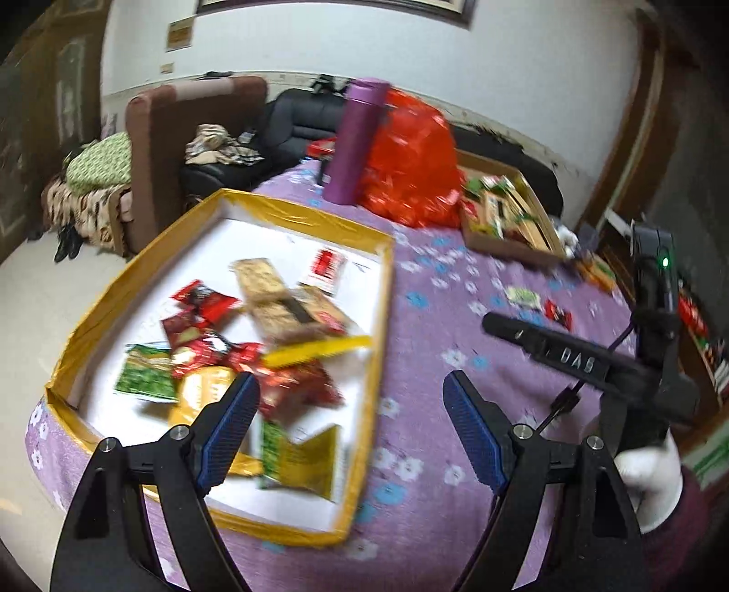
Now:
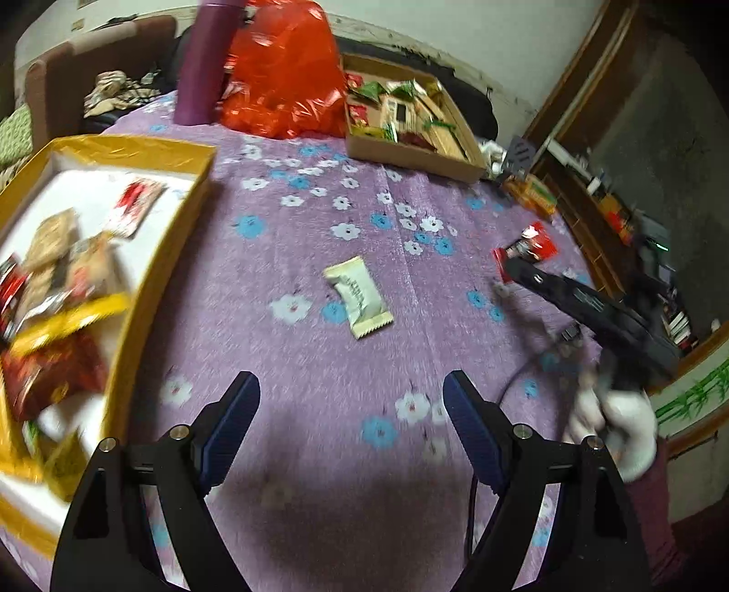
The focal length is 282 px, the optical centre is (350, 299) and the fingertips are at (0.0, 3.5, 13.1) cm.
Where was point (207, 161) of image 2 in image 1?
[387, 246]
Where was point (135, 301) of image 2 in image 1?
[377, 342]
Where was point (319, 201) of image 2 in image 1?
[456, 284]
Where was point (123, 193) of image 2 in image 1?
[317, 257]
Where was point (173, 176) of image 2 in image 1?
[348, 250]
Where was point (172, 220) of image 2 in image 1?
[382, 289]
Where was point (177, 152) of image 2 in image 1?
[355, 233]
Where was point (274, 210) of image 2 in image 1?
[430, 289]
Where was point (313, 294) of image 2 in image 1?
[466, 350]
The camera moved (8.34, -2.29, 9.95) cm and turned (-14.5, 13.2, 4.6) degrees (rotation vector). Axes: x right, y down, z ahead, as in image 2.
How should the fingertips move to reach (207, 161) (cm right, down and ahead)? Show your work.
Match in image 1: (387, 246)
Lens distortion: too large to triangulate
Estimated depth ≈ 18.7 cm
Right of the camera ≈ -11.6 cm
Down from the camera ≈ -11.2 cm
From the fingertips = (right, down, depth) − fingertips = (-11.6, -11.2, 18.7) − (0.0, 3.5, 13.1) = (-11.6, -14.7, 5.6) cm
Between the fingers? no
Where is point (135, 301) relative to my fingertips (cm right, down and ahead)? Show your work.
Match in image 1: (377, 342)
Lens distortion: too large to triangulate
Estimated depth ≈ 11.2 cm
Right of the camera ≈ -11.0 cm
Down from the camera ≈ 0.1 cm
From the fingertips = (right, down, depth) − fingertips = (-11.0, 0.1, 11.2) − (0.0, 3.5, 13.1) = (-11.0, -3.4, -1.9) cm
Between the fingers? no
